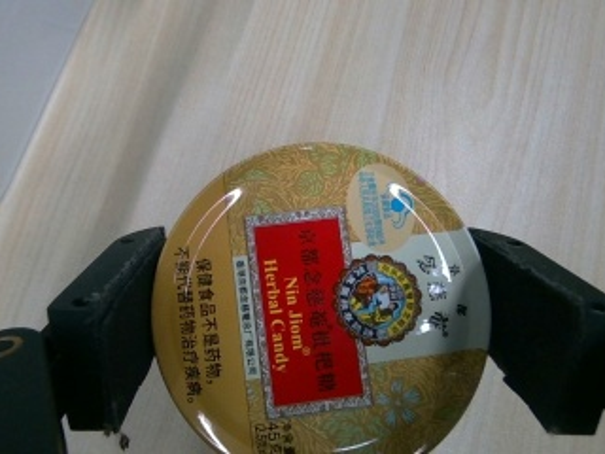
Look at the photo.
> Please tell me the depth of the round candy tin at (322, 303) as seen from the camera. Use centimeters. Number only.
8.1
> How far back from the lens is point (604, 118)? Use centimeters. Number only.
16.9
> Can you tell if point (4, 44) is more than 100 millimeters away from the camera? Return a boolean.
True
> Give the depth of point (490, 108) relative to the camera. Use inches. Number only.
6.5
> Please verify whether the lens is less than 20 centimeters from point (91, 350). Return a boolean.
True
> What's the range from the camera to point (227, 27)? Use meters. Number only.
0.164
